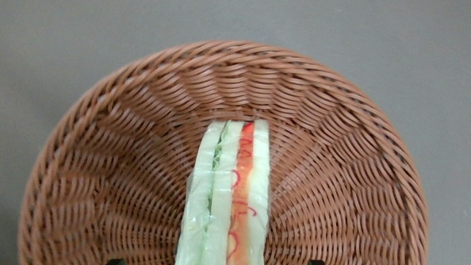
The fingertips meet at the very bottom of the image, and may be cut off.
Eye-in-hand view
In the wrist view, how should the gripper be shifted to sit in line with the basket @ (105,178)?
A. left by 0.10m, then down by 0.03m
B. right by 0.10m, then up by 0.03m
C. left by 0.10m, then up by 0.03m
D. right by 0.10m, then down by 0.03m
C.
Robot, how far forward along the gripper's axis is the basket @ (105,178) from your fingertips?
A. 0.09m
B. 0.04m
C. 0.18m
A.
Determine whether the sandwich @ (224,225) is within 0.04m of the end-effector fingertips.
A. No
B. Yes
B.
